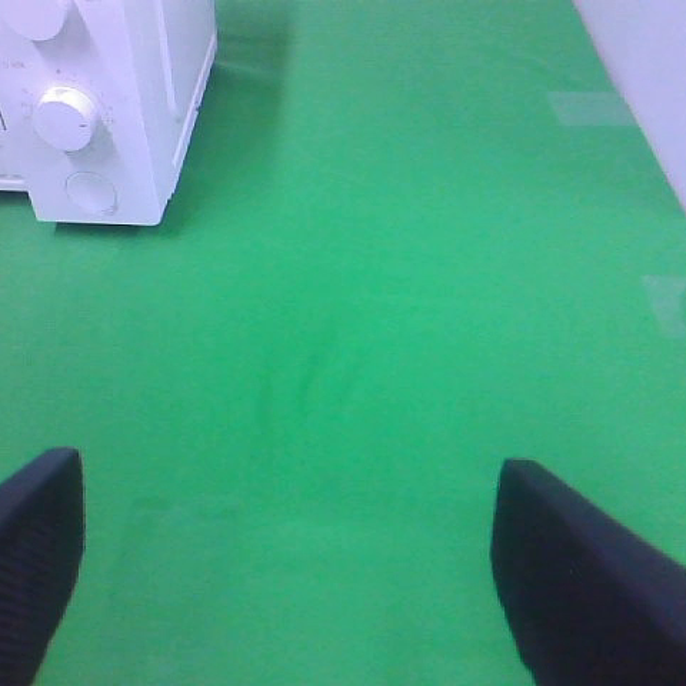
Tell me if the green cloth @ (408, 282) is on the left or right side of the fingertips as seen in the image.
right
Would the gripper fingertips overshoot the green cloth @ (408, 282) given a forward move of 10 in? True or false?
false
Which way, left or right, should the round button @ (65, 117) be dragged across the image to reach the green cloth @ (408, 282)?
right
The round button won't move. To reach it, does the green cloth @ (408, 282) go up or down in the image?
up
